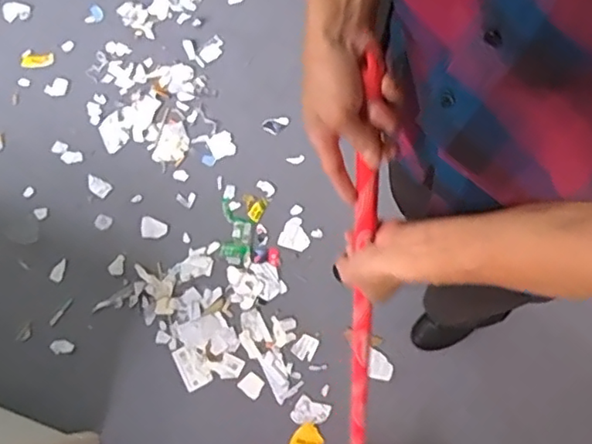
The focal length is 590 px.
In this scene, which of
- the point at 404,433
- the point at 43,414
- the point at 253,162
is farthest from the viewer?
the point at 253,162

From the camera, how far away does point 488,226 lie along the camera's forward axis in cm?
47.1

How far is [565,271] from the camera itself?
0.41 metres

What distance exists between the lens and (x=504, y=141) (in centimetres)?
40.9

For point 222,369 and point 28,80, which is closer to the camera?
point 222,369

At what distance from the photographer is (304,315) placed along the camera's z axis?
1.39 metres

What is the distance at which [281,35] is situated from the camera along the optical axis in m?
1.66

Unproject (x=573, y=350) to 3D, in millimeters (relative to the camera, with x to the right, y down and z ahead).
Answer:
(582, 270, 1219)

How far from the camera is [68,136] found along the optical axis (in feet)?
5.10

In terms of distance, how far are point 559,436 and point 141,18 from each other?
145.5 centimetres

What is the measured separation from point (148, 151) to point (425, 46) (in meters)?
1.20

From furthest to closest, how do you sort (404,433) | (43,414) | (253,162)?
(253,162)
(43,414)
(404,433)

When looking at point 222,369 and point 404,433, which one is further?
point 222,369

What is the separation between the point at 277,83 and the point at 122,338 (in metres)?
0.75

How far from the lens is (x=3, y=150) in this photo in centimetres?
152.6

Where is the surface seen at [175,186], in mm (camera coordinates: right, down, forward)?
(-300, -87, 1492)

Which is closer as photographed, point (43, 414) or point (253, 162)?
point (43, 414)

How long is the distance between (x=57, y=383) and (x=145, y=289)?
0.920ft

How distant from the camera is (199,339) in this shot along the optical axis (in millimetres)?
1380

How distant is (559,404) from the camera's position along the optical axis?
1225mm

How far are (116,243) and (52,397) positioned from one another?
373 millimetres

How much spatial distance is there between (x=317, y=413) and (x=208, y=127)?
29.59 inches

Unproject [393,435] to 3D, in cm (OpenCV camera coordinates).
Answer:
(20.2, 43.9, 121.6)
